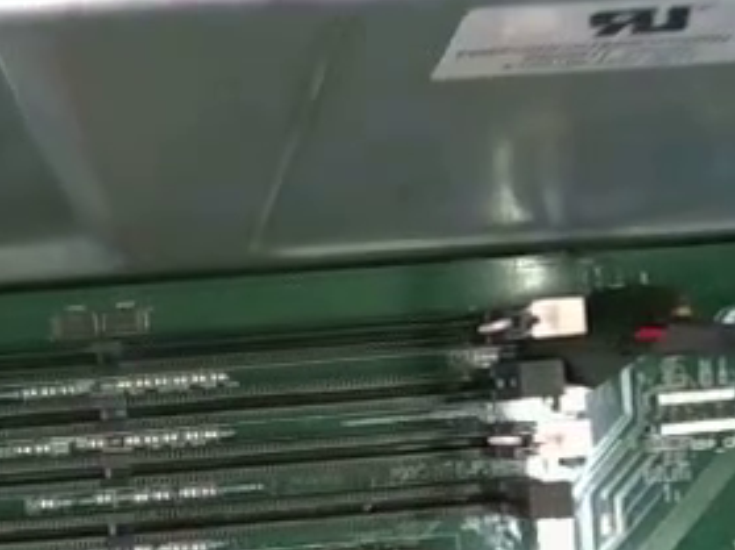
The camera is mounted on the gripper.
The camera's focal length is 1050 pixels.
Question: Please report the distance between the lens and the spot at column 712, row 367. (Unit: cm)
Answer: 20.6

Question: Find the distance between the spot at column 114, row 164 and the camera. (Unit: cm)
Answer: 12.2

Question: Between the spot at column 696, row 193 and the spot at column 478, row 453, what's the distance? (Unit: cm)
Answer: 5.8

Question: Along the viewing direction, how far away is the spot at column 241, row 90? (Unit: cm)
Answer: 9.8

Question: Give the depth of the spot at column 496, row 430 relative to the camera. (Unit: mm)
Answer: 192

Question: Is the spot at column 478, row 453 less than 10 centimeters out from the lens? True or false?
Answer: False.

